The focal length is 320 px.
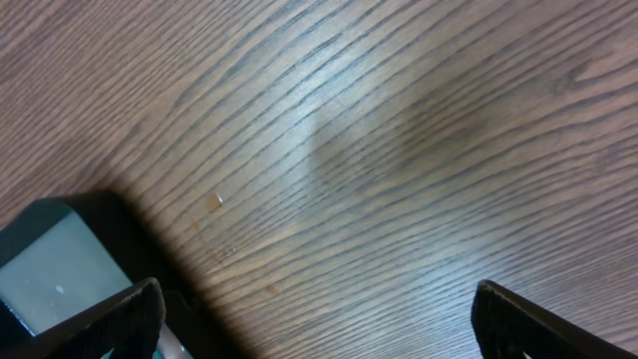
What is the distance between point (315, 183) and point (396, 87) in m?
0.079

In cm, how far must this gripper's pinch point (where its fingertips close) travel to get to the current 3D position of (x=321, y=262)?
13.8

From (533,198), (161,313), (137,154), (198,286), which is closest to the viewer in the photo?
(161,313)

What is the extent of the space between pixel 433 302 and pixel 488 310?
0.150m

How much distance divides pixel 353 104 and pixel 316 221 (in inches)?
3.24

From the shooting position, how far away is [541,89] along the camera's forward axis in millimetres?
179

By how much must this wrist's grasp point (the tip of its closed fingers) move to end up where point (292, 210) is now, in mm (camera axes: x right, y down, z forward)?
(-16, -12, 129)

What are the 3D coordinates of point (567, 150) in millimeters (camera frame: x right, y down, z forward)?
(145, -16, 185)

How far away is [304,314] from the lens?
24.5 cm

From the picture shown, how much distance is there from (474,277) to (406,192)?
0.074 m

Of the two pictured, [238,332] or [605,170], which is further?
[238,332]

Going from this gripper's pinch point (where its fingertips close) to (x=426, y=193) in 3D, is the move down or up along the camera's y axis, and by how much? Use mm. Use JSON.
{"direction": "up", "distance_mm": 25}

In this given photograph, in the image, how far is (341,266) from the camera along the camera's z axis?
9.00 inches

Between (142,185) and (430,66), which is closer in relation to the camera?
(430,66)

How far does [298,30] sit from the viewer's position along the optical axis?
193mm

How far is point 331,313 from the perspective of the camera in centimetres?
24.0

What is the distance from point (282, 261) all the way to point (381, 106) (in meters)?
0.129

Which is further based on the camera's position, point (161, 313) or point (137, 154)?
point (137, 154)

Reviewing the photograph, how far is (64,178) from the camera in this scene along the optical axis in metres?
0.249

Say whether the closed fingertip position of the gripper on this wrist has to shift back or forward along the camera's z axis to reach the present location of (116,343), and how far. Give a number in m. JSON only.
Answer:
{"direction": "back", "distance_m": 0.020}

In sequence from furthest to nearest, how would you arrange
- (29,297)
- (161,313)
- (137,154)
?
1. (29,297)
2. (137,154)
3. (161,313)

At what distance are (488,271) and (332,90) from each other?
0.156m

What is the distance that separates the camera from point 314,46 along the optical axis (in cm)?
19.4

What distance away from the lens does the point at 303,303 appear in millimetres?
242

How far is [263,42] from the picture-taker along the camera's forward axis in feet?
0.650

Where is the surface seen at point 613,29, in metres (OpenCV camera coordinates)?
(0.154, -0.077, 0.167)

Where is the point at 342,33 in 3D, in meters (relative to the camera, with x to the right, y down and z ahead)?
(0.015, -0.085, 0.189)
